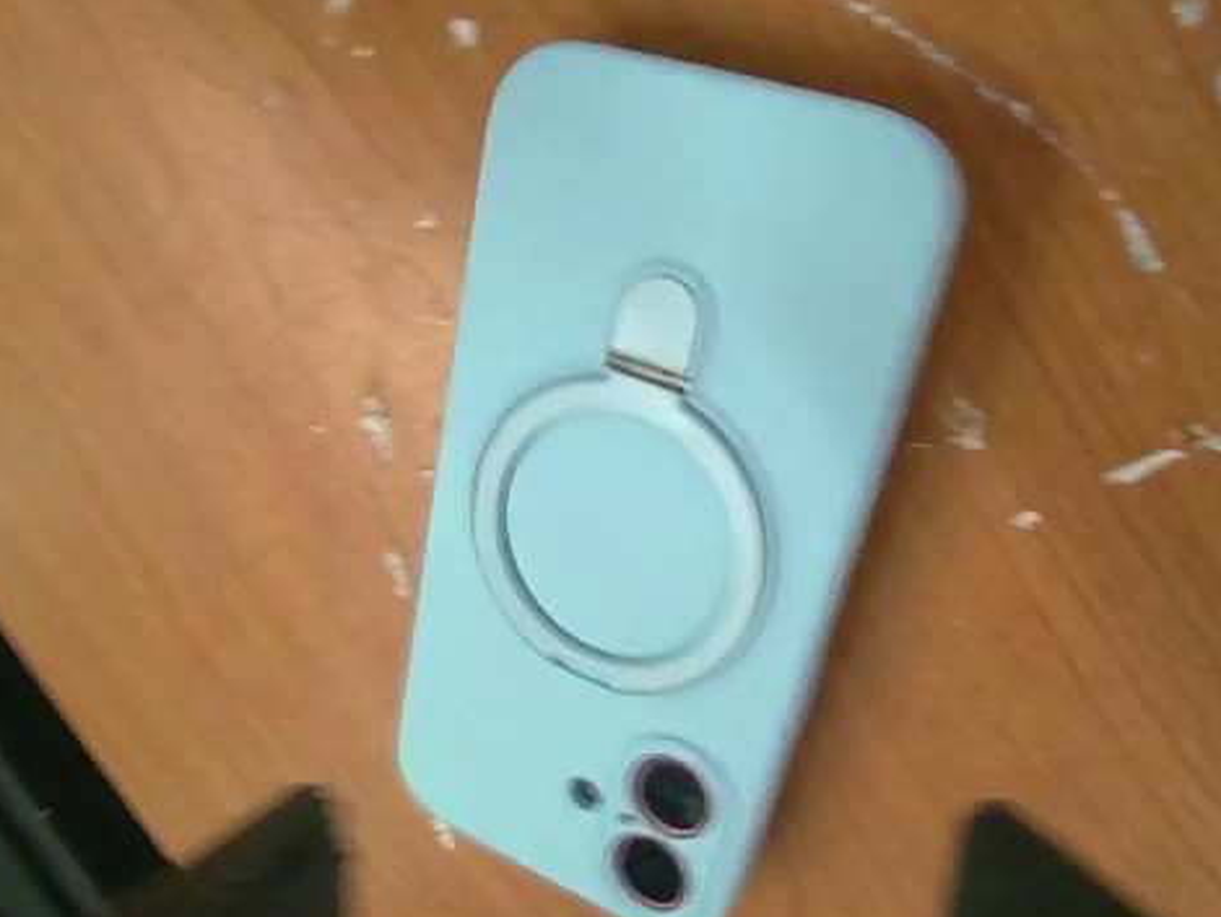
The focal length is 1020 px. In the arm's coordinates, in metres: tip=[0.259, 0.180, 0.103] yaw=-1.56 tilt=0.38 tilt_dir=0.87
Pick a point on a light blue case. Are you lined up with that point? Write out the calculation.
Light blue case: pixel (713, 250)
Where the gripper would land: (790, 585)
Gap right in the image ≈ -0.013 m
Gap up in the image ≈ 0.052 m
Image right, in the arm's axes = (cos(yaw), sin(yaw)) = (cos(-1.56), sin(-1.56)) = (0.011, -1.000)
Image up, in the arm's axes = (-sin(yaw), cos(yaw)) = (1.000, 0.011)
Move = gap right * image right + gap up * image up = -0.013 * (0.011, -1.000) + 0.052 * (1.000, 0.011) = (0.052, 0.014) m
Goal = tip + move = (0.259, 0.180) + (0.052, 0.014) = (0.311, 0.194) m
Distance to move = sqrt(0.052^2 + 0.014^2) = 0.054 m
Lined up (within 0.02 m)? 0.054 >= 0.02, so no
